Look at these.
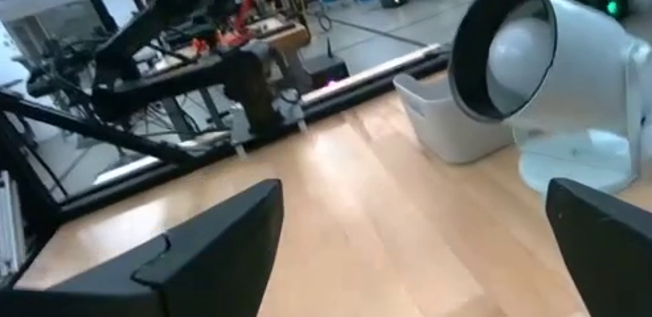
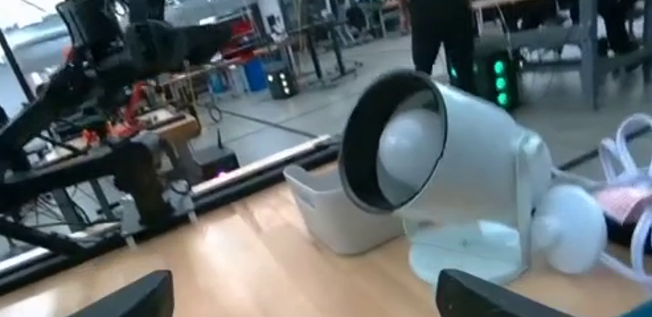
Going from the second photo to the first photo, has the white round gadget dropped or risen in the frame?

risen

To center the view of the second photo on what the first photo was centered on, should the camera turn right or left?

left

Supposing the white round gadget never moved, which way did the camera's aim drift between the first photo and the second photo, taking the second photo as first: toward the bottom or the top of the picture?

the bottom

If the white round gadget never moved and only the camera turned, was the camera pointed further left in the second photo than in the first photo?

no

